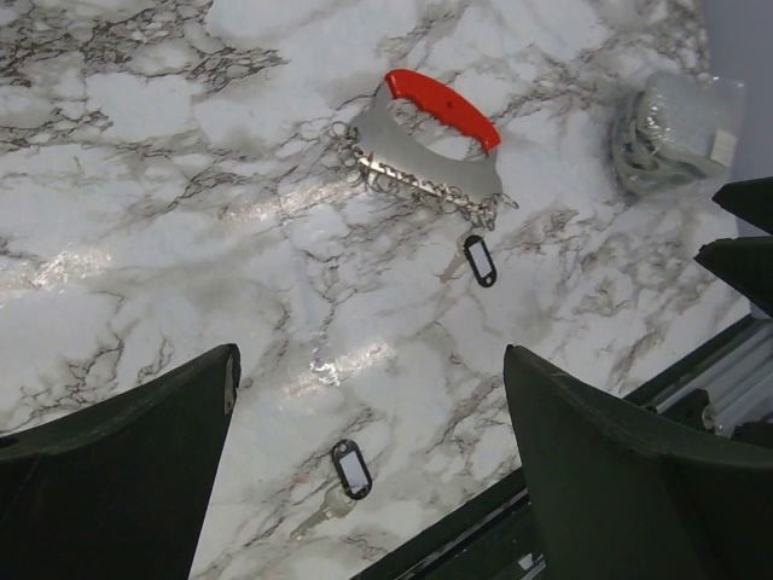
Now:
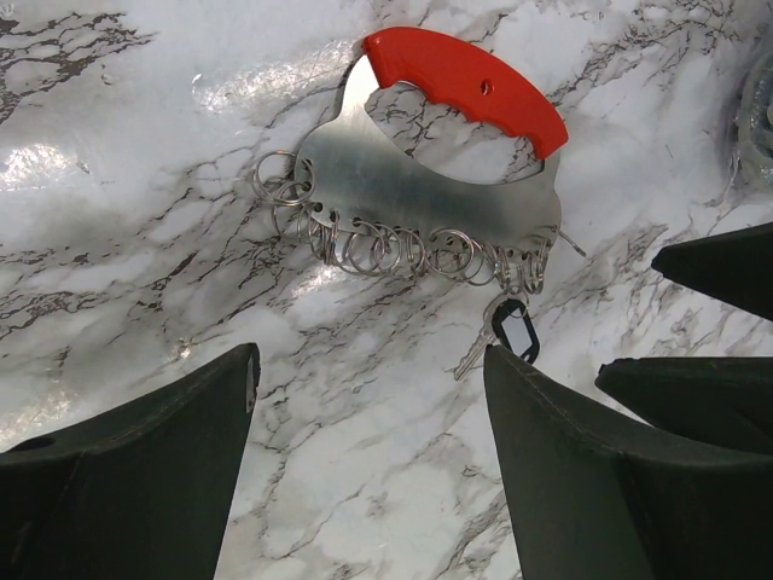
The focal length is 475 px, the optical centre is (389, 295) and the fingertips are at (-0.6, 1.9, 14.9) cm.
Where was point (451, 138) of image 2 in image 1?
[432, 131]
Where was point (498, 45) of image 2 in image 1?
[456, 87]
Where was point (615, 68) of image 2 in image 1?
[526, 109]
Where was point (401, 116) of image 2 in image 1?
[405, 115]
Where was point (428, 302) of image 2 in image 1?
[422, 225]
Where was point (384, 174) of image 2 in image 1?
[397, 143]
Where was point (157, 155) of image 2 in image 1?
[284, 114]
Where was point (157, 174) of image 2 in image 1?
[283, 123]
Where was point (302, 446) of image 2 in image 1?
[344, 302]
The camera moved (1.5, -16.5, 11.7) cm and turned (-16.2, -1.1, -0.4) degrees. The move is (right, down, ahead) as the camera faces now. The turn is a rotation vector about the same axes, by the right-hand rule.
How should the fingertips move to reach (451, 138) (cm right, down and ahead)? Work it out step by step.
Same point in image 1: (432, 131)
Lens distortion: small
With the camera's turn undone = (432, 131) rotated by (16.2, 1.1, 0.4) degrees = (451, -41)
Disparity in y = -41 − 138 = -179 px
Pixels from centre = -41 − 295 = -336 px
Depth = (focal length × move down − pixels from centre × move ahead) / disparity = (475 × (-16.5) − (-336) × 11.7) / (-179) = (-7837.5 − (-3931.2)) / (-179) = -3906.3 / (-179) = 21.8 cm
Right of the camera = (x − centre x) × depth / focal length = (451 − 389) × 21.8 / 475 = 2.8 cm
Down from the camera = (y − centre y) × depth / focal length = (138 − 295) × 21.8 / 475 = -7.2 cm
Offset = (right, down, depth) − fingertips = (2.8, -7.2, 21.8) − (-0.6, 1.9, 14.9) = (3.4, -9.1, 6.9) cm
Between the fingers? no
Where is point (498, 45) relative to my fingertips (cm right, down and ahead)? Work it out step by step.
Same point in image 1: (456, 87)
Lens distortion: small
With the camera's turn undone = (456, 87) rotated by (16.2, 1.1, 0.4) degrees = (482, -102)
Disparity in y = -102 − 45 = -147 px
Pixels from centre = -102 − 295 = -397 px
Depth = (focal length × move down − pixels from centre × move ahead) / disparity = (475 × (-16.5) − (-397) × 11.7) / (-147) = (-7837.5 − (-4644.9)) / (-147) = -3192.6 / (-147) = 21.7 cm
Right of the camera = (x − centre x) × depth / focal length = (498 − 389) × 21.7 / 475 = 5.0 cm
Down from the camera = (y − centre y) × depth / focal length = (45 − 295) × 21.7 / 475 = -11.4 cm
Offset = (right, down, depth) − fingertips = (5.0, -11.4, 21.7) − (-0.6, 1.9, 14.9) = (5.6, -13.3, 6.8) cm
Between the fingers? no
